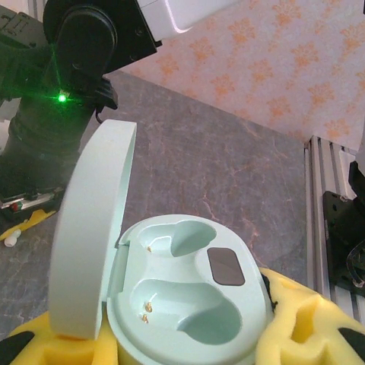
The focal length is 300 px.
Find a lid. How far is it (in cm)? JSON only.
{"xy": [91, 236], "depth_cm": 5.5}
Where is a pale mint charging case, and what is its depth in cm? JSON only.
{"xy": [193, 300], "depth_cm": 7.2}
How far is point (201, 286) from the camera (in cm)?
7.3
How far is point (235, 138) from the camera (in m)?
0.614
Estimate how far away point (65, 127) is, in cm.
24.4
